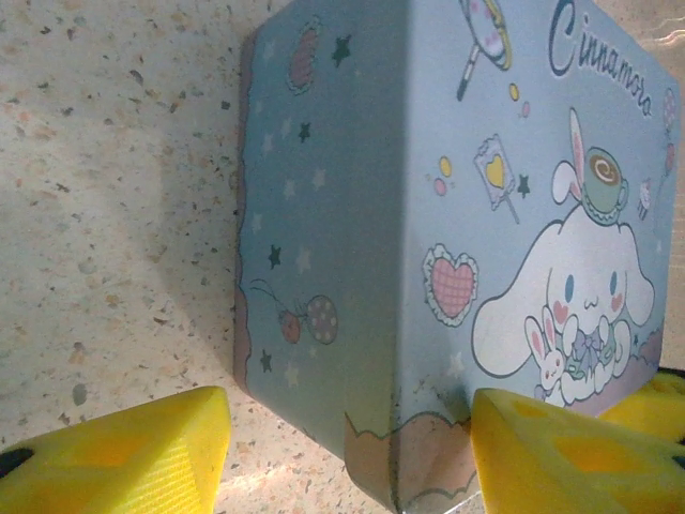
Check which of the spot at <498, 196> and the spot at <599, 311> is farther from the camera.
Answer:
the spot at <599, 311>
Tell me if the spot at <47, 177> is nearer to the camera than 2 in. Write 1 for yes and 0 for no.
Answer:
0
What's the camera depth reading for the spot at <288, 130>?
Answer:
4.2 in
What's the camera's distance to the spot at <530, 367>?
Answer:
4.2 in
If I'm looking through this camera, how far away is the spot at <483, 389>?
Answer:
3.5 in
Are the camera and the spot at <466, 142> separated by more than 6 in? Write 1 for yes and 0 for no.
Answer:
0
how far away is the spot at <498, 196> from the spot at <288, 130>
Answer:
2.1 in
